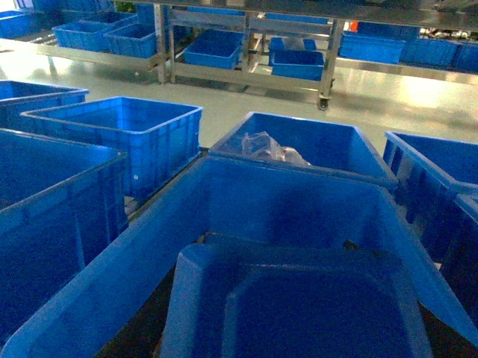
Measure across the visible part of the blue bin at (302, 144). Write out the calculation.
Physical span: about 34.9 cm
Edges: (231, 130), (382, 160)
Apparent span = sqrt((382 - 231)^2 + (160 - 130)^2) = 154 px
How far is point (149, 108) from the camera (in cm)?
102.4
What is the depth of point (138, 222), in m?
0.323
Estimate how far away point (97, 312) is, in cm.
25.1
